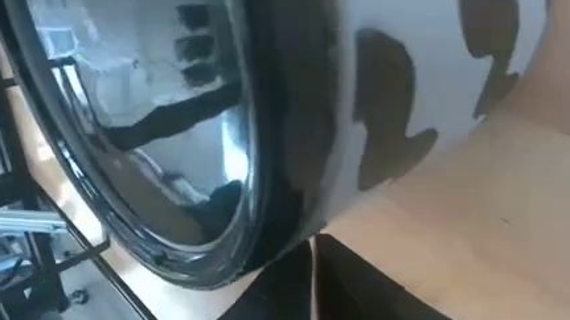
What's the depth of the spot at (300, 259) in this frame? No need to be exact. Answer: 9 centimeters
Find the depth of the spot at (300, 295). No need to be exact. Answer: 7 centimeters
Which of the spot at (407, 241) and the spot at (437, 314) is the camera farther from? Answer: The spot at (407, 241)
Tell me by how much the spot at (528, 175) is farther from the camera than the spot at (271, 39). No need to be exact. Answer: 6 centimeters
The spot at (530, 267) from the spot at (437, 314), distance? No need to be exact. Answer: 9 centimeters
